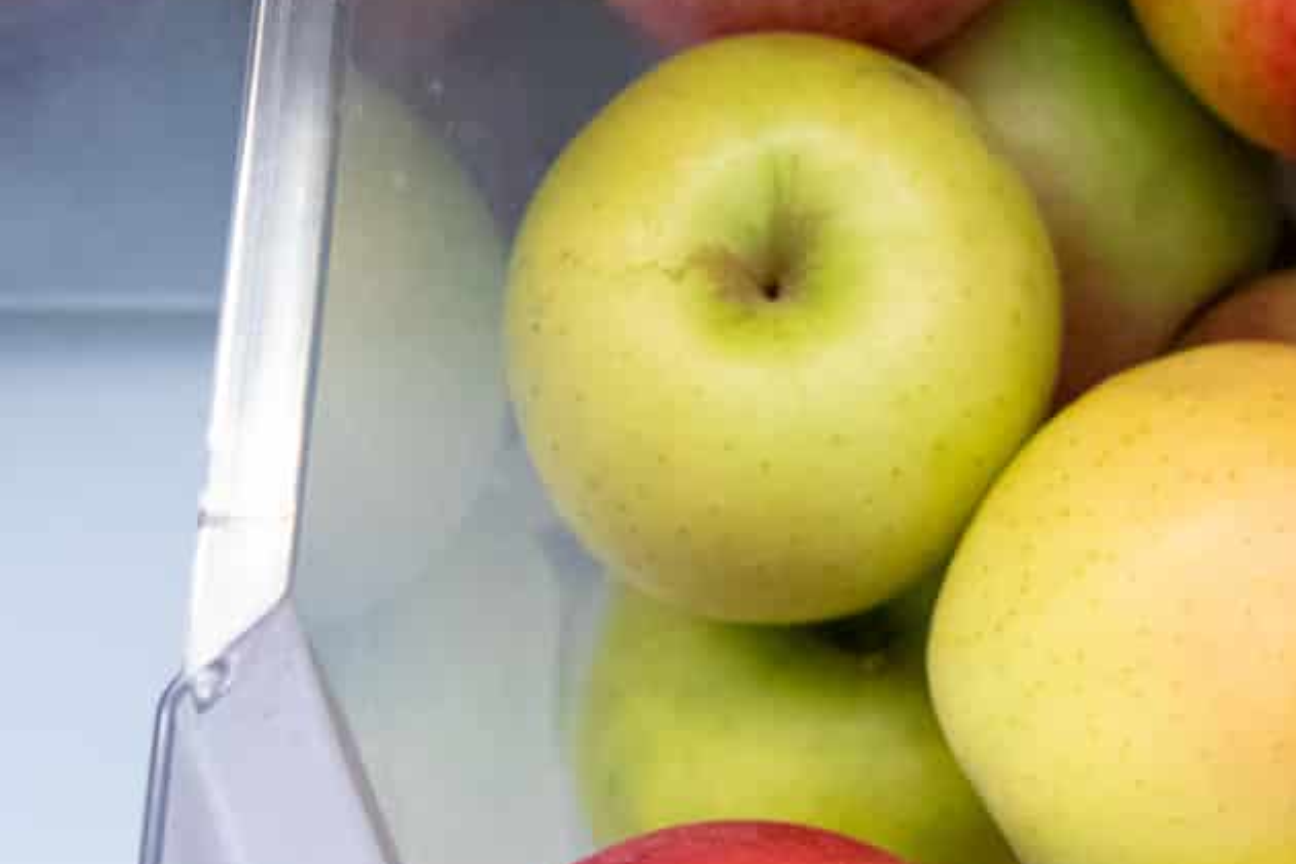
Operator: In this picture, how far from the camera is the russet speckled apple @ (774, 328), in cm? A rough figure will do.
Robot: 67 cm.
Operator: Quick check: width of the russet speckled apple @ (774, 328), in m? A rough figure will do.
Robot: 0.07 m.
